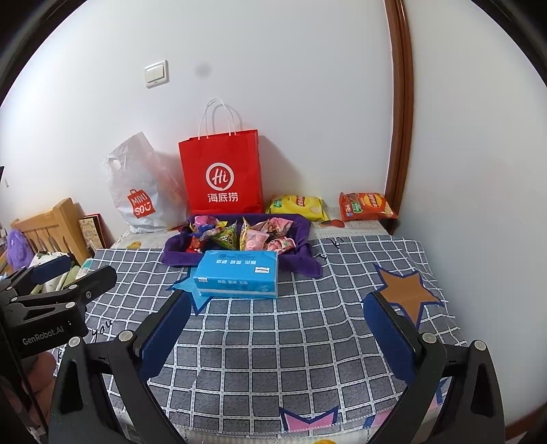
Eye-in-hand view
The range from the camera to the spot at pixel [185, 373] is 25 cm.
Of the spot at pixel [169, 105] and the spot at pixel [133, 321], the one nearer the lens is the spot at pixel [133, 321].
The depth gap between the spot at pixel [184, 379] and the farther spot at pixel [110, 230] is 54 cm.
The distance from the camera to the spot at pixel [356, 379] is 23 cm.
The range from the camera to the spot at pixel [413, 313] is 31 cm.
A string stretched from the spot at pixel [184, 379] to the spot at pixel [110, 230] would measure 89 cm.
